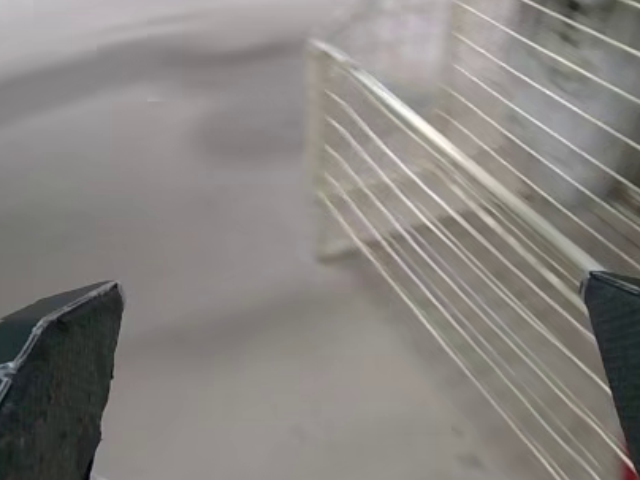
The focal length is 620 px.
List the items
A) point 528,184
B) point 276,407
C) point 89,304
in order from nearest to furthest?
point 89,304 → point 276,407 → point 528,184

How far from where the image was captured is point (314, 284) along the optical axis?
26.9 centimetres

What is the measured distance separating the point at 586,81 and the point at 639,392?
169 mm

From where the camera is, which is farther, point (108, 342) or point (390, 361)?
point (390, 361)

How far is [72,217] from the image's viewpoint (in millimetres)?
299

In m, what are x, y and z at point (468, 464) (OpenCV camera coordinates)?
(0.049, 0.075, 0.209)

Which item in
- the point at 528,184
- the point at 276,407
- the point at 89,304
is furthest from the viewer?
the point at 528,184

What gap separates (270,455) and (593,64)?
17.5 cm

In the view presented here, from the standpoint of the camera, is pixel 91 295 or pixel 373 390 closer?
pixel 91 295

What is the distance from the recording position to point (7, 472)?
6.3 cm

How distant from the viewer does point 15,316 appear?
7.8 cm

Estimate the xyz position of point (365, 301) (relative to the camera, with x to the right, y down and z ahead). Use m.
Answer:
(0.019, 0.026, 0.262)

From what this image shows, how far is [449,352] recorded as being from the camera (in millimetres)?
244

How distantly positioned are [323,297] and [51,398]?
0.193 meters

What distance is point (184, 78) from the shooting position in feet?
1.334

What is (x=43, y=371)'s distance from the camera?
0.073 metres

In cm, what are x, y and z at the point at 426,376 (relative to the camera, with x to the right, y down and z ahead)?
(4.0, 5.1, 23.5)

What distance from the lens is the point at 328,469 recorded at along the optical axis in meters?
0.206

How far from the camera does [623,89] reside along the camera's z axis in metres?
0.213

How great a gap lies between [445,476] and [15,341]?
0.551 feet

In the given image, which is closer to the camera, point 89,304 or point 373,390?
point 89,304

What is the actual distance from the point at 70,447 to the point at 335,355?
16.8cm
